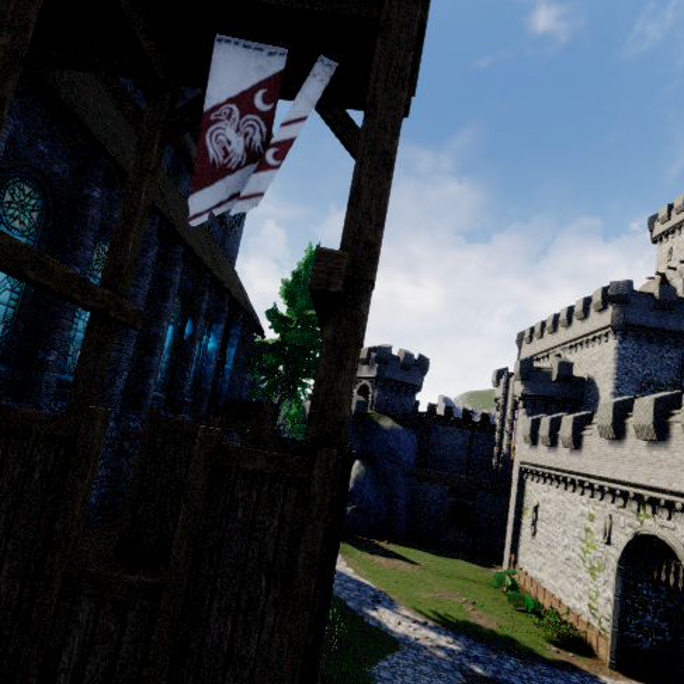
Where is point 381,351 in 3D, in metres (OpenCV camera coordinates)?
(4.04, 1.11, 46.26)

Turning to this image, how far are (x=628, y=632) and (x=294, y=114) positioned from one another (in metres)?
25.7

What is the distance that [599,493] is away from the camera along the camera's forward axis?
23.5 metres

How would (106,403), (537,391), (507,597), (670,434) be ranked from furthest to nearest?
(537,391), (507,597), (670,434), (106,403)

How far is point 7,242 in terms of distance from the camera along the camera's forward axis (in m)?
4.59

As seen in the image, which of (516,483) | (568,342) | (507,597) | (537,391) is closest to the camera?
(507,597)

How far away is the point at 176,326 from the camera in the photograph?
17.2 m

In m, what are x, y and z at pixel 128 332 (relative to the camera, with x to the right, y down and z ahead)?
(-6.16, -0.26, 12.91)

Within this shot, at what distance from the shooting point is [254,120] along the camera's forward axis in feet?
22.6

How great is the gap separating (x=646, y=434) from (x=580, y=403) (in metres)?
21.2

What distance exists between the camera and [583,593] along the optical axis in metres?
23.5

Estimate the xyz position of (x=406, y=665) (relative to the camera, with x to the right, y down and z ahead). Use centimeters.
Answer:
(244, 1223, 1658)

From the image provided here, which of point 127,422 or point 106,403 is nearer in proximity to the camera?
point 106,403

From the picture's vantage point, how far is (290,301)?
2793cm

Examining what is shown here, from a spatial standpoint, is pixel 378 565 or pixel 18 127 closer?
pixel 18 127

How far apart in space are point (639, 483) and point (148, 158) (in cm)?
2260

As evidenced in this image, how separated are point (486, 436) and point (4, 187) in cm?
4800

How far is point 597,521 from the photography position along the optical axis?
23.4 meters

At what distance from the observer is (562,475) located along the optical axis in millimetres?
27210

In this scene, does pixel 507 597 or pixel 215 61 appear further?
pixel 507 597

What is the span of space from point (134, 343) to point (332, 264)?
1146 centimetres

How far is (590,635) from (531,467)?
11451 millimetres

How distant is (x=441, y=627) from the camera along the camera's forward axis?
843 inches
